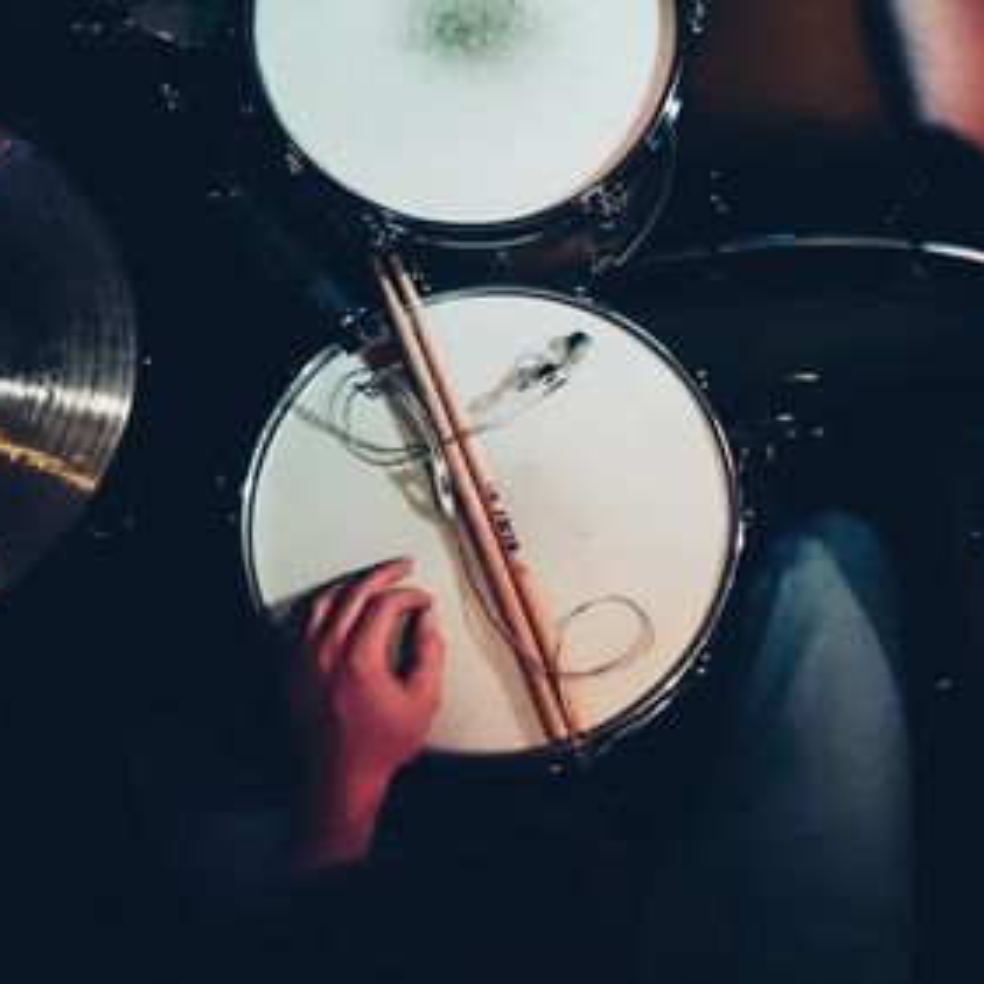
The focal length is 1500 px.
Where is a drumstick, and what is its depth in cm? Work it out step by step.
Location: (477, 520)
Edge pixels: (376, 264), (562, 740)
Apparent size = √((562 − 376)² + (740 − 264)²) = 511 px
Actual size ≈ 36.9 cm
Depth = focal length × actual size / apparent size = 1500 × 36.9 / 511 = 108.3 cm
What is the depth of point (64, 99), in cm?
155.5
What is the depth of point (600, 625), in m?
1.109
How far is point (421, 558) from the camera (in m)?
1.115
